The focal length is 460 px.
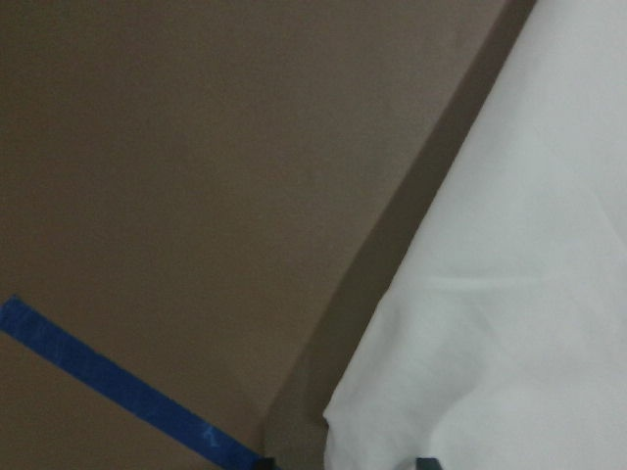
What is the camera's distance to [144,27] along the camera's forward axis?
146 millimetres

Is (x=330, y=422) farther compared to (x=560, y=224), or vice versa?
(x=560, y=224)

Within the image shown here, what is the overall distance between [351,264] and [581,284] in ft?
0.33

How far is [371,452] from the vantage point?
16.2 cm

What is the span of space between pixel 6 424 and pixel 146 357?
0.147 feet

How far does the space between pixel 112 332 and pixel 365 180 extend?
3.94 inches

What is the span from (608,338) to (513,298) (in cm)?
5.0

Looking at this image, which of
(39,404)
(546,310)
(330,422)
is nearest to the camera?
(39,404)

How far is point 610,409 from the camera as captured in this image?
0.628ft

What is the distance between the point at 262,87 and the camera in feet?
0.51

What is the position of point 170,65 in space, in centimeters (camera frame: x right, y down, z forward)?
(-4.7, -5.6, 14.8)

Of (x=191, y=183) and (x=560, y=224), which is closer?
(x=191, y=183)

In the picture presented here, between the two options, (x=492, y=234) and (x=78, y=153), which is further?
(x=492, y=234)

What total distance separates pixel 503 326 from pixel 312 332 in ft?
0.25

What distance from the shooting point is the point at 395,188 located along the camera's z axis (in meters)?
0.17

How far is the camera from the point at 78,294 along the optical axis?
14.3 cm

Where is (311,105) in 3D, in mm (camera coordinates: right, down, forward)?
(-1, -47, 160)

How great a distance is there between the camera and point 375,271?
0.17m

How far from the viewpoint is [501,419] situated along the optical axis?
0.580 ft

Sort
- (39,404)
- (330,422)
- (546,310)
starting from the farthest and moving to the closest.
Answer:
(546,310) > (330,422) > (39,404)

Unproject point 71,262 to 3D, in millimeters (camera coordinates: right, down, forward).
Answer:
(-76, 8, 142)

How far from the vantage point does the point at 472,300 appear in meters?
0.18

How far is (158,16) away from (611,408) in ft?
0.76
